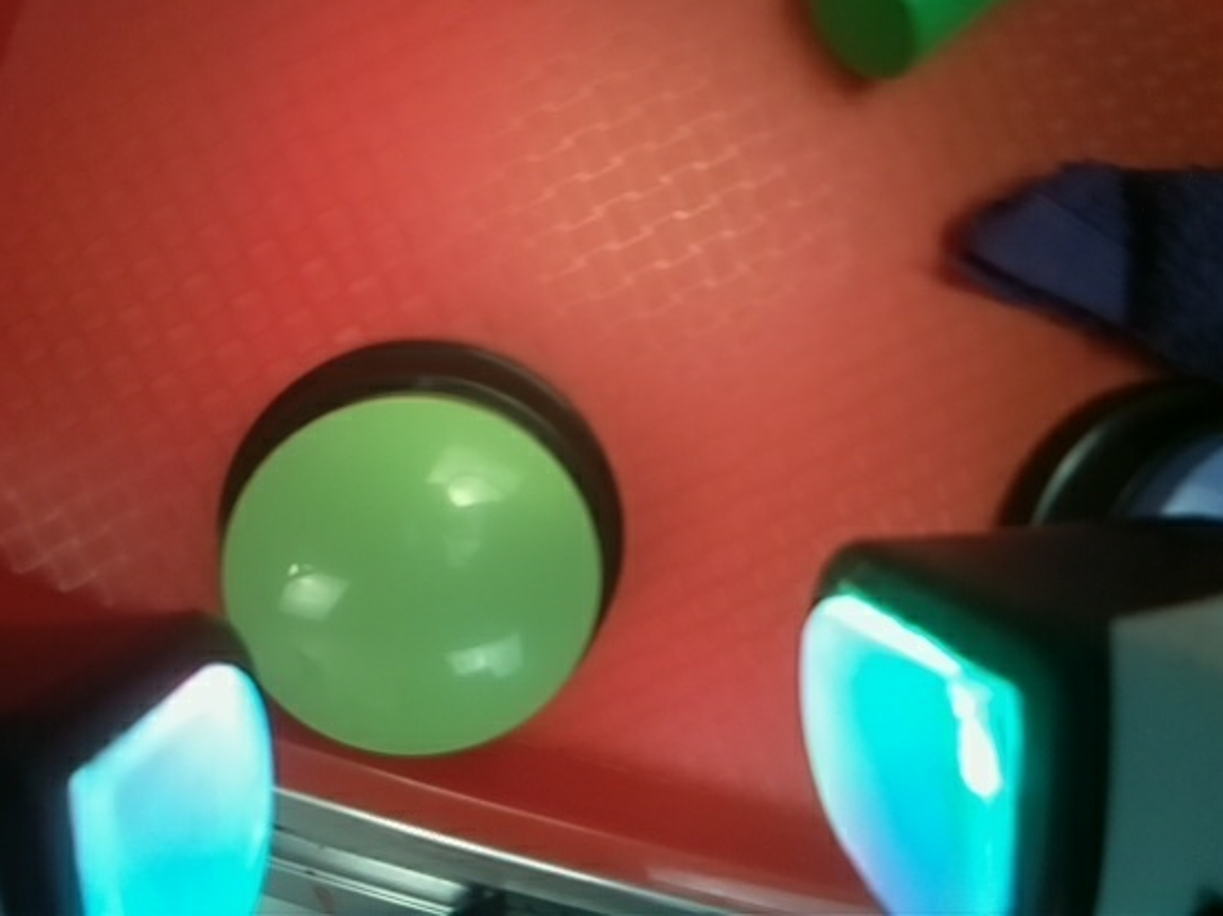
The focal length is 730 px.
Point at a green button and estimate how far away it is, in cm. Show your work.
Pixel: (412, 549)
Opposite edges: (336, 410), (494, 738)
Size in the image = sqrt((494 - 336)^2 + (738 - 410)^2) = 364 px
True size: about 6.9 cm
Distance = focal length * true size / size in the image = 730 * 6.9 / 364 = 13.8 cm
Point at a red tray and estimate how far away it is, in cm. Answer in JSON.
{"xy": [231, 120], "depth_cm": 15.0}
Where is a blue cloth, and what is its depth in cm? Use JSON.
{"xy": [1164, 262], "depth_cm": 14.9}
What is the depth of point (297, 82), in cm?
15.0
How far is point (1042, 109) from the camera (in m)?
0.164
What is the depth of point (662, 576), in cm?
16.8
